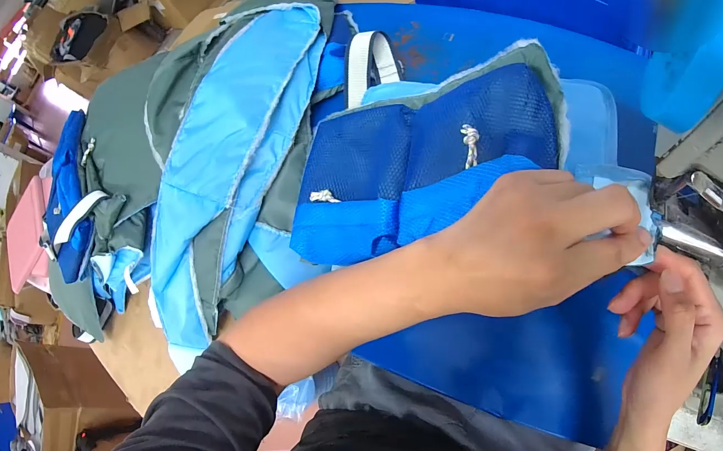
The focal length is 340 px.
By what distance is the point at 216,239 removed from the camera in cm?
41.5

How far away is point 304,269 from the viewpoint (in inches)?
16.06

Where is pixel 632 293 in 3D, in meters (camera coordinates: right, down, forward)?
(0.168, 0.038, 0.160)

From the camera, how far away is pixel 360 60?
44.4 cm

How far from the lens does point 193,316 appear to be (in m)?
0.427

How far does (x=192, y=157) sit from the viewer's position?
0.410 meters

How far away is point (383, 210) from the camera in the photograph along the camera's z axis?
0.332m

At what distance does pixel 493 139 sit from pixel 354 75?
0.824ft

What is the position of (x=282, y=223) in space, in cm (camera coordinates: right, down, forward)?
(-10.3, -0.4, 43.2)

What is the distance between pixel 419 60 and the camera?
18.46 inches

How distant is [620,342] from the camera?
10.35 inches

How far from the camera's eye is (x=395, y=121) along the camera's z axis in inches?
14.37

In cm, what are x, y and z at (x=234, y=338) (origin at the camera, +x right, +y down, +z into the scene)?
(-12.1, 10.2, 28.8)
